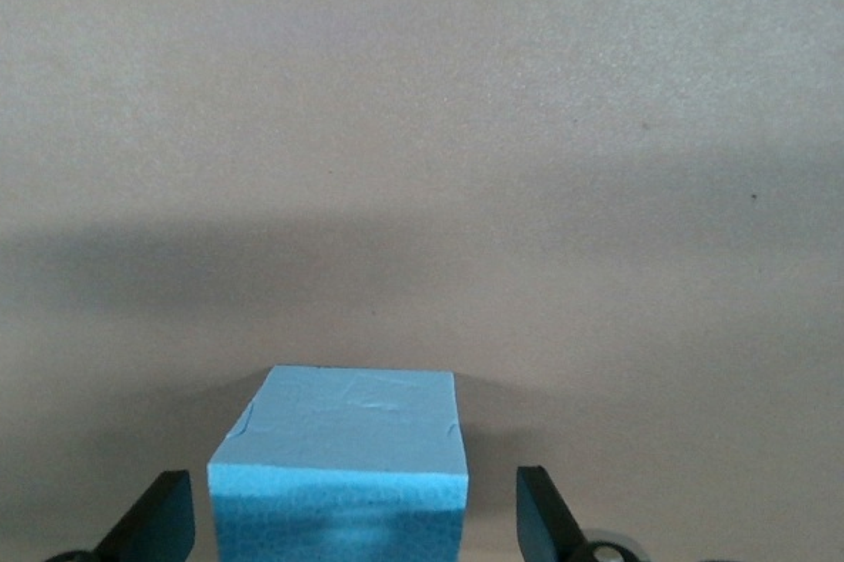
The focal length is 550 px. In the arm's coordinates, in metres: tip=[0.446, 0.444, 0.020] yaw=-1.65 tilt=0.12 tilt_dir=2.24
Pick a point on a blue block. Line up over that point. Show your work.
Blue block: at (339, 473)
Spot straight below the gripper: (355, 480)
Offset right in the picture ≈ 0.002 m
Offset up in the picture ≈ 0.023 m
Picture right, in the arm's axes = (cos(yaw), sin(yaw)) = (cos(-1.65), sin(-1.65)) = (-0.079, -0.997)
Picture up, in the arm's axes = (-sin(yaw), cos(yaw)) = (0.997, -0.079)
Move = offset right × picture right + offset up × picture up = 0.002 × (-0.079, -0.997) + 0.023 × (0.997, -0.079) = (0.023, -0.004) m
New position = tip + move = (0.446, 0.444) + (0.023, -0.004) = (0.469, 0.440) m
Length of the move = √(0.023² + (-0.004)²) = 0.023 m
Lined up already (within 0.02 m)? 0.023 ≥ 0.02, so no
